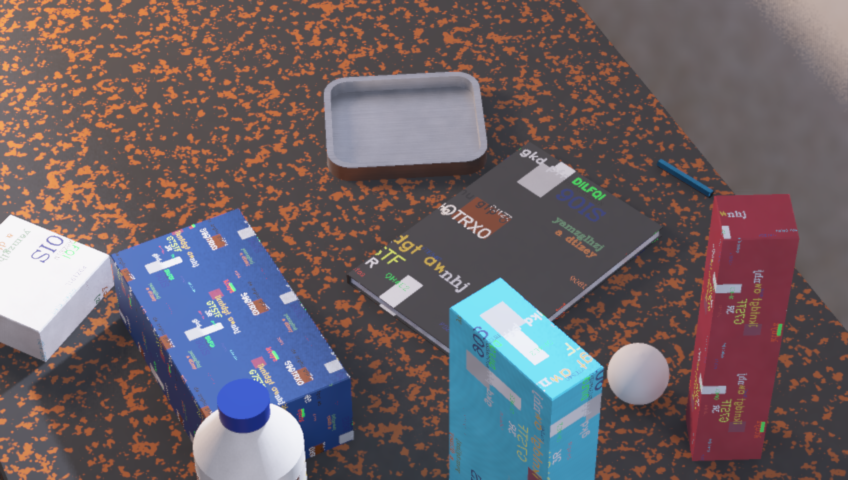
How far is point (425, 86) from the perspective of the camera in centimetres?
154.1

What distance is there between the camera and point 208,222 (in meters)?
1.360

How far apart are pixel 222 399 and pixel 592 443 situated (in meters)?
0.213

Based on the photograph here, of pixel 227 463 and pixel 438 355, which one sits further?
pixel 438 355

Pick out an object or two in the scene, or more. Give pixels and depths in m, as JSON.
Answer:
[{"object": "book", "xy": [509, 239], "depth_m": 1.420}]

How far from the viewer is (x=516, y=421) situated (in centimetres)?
115.8

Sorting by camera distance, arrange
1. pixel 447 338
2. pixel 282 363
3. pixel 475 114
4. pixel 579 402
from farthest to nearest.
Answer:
pixel 475 114, pixel 447 338, pixel 282 363, pixel 579 402

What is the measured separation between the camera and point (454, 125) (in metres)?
1.513

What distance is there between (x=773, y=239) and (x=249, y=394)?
0.310m

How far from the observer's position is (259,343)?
1284mm

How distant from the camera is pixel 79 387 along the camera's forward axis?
1341 millimetres

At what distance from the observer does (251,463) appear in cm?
116.4

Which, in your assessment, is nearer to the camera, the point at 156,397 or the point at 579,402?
the point at 579,402

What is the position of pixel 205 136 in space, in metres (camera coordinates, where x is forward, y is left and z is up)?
(1.511, 0.162, 0.077)

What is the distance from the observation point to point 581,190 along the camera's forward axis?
1.454 meters

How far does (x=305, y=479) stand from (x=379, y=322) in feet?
0.646

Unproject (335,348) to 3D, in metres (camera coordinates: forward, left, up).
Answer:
(1.363, 0.059, -0.073)

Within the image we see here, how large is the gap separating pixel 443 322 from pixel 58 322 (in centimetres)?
25.6
